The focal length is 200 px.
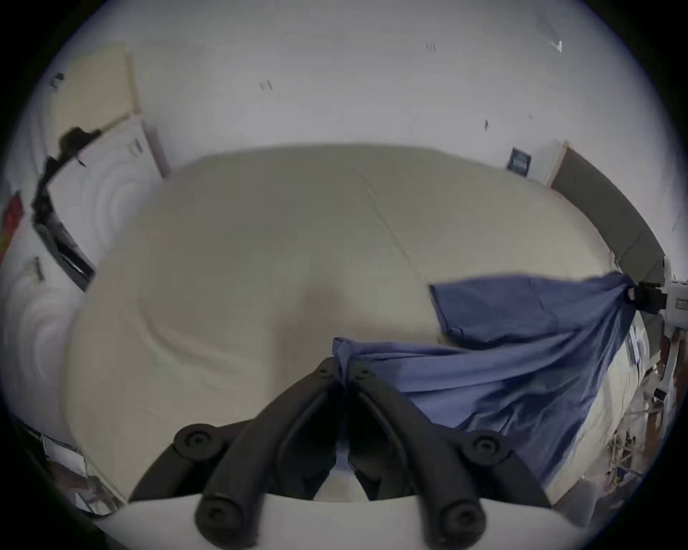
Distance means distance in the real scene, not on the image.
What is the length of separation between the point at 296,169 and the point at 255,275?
1.273 feet

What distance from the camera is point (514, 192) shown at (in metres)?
0.55

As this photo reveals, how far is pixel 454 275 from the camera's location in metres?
0.30

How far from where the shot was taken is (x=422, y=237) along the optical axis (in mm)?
348

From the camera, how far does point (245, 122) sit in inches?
25.11

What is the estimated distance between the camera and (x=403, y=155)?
0.64 meters

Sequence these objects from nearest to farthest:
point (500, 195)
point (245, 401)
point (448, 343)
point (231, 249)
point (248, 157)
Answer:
point (245, 401)
point (448, 343)
point (231, 249)
point (500, 195)
point (248, 157)

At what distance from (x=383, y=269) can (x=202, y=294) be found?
284 millimetres

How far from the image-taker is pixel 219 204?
0.42 m

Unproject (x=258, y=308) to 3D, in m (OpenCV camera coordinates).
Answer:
(-0.116, 0.044, 0.256)

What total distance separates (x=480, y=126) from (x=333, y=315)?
1.06 metres

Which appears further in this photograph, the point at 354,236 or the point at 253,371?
the point at 354,236

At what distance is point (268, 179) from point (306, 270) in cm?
35.8

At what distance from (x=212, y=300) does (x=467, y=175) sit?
0.81 meters

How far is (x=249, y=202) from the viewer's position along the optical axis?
414mm

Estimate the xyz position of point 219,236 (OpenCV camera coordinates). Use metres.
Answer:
(-0.243, -0.077, 0.344)

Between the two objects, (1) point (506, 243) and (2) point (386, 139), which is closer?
(1) point (506, 243)

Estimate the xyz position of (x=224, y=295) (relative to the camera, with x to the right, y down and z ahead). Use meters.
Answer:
(-0.177, 0.029, 0.266)

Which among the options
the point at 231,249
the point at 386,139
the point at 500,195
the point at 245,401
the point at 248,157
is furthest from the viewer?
the point at 386,139

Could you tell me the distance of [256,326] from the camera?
0.791 ft

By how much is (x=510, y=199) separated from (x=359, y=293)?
0.65 m

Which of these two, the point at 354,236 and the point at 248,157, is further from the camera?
the point at 248,157

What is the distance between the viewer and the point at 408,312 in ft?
0.85
